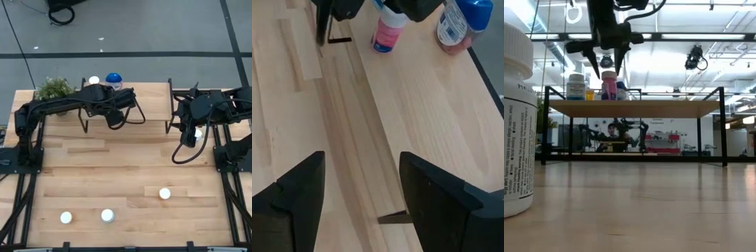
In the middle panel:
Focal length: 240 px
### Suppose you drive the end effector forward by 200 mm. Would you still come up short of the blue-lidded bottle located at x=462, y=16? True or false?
true

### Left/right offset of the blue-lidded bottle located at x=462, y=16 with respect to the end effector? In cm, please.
right: 16.4

